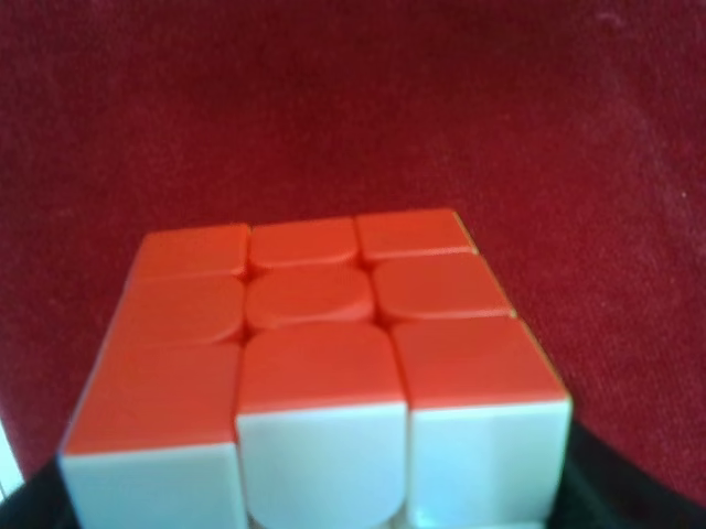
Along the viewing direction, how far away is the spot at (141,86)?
0.256 m
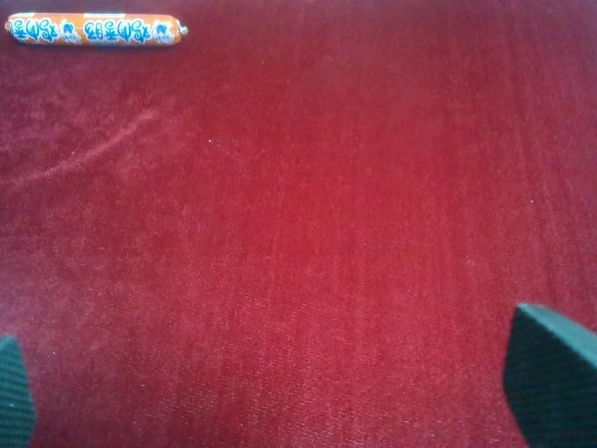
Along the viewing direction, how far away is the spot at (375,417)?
0.355 m
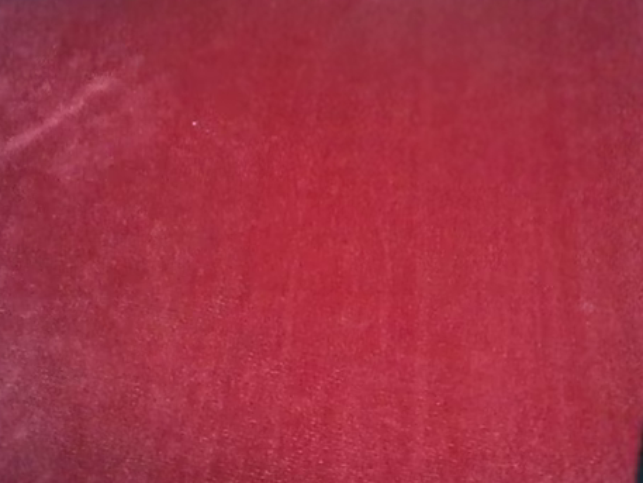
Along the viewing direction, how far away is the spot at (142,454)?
0.378 m
